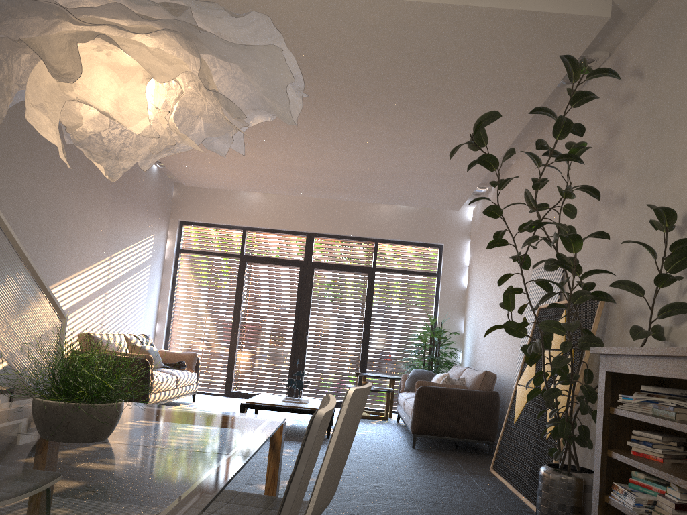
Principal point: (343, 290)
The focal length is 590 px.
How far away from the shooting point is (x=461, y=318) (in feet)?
32.6

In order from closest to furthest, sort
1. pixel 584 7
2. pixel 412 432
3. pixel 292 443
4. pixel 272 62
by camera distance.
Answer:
1. pixel 272 62
2. pixel 584 7
3. pixel 292 443
4. pixel 412 432

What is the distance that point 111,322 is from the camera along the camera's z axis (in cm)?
814

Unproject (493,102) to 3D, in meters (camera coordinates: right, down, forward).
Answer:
(1.40, -1.75, 5.53)

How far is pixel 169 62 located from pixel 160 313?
8871mm

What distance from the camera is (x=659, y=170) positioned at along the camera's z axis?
3763 millimetres

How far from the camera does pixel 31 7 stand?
4.56 ft

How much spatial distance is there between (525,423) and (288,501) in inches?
173

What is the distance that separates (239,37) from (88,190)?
6180 mm

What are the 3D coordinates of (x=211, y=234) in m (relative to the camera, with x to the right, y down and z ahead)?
(-2.29, -0.97, 10.31)

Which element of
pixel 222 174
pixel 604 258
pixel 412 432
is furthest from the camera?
pixel 222 174

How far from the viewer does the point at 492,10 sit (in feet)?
13.4

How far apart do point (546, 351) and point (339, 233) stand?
552 cm

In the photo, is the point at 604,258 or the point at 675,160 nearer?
the point at 675,160

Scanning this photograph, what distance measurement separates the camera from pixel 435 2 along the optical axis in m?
4.05

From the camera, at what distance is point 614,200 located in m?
4.40

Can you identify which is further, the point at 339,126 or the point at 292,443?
the point at 339,126

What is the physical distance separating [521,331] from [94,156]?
3.57 metres

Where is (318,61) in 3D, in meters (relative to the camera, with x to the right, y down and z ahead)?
(-0.21, -1.95, 5.06)

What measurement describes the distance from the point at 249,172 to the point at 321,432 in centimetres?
792

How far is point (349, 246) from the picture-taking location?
404 inches

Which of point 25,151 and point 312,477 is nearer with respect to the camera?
point 312,477

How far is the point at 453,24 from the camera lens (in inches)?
169
